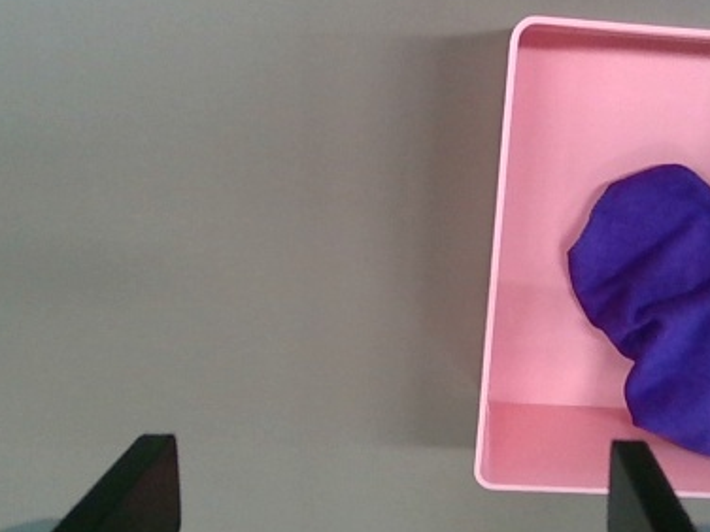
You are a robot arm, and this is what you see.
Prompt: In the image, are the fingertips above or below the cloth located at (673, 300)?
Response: The fingertips appear below the cloth located at (673, 300) in the image.

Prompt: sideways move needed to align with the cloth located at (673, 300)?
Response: Estimate: 18.2 cm right.

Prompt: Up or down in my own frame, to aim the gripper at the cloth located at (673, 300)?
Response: Go down.

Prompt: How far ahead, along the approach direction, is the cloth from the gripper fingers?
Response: 37.7 cm from the fingertips.

